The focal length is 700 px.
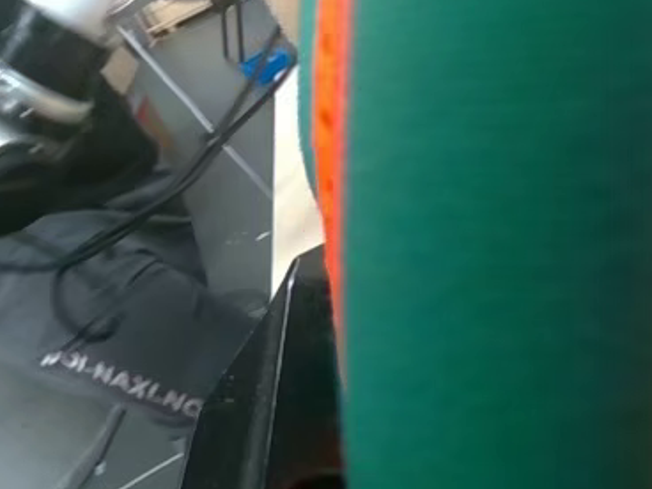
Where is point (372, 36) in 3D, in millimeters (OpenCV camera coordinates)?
(4, -16, 53)

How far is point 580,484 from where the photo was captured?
0.05 metres

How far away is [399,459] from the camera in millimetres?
54

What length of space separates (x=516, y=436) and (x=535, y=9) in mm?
31

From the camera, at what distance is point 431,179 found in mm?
51

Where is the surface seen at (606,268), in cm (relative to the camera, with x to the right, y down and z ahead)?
(2.0, 0.2, 5.0)

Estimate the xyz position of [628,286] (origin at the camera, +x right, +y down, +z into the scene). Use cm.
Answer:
(2.2, 0.3, 5.0)

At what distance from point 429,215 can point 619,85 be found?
16mm

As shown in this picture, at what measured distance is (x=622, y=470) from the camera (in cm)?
5.2

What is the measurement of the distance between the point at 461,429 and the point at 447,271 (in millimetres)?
12

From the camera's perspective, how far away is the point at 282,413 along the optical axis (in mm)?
66

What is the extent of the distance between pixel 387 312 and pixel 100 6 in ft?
1.11

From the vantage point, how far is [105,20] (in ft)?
1.15

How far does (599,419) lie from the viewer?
2.00 inches

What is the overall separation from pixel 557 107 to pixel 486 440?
25mm

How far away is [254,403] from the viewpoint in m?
0.07

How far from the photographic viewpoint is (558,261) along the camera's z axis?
50mm
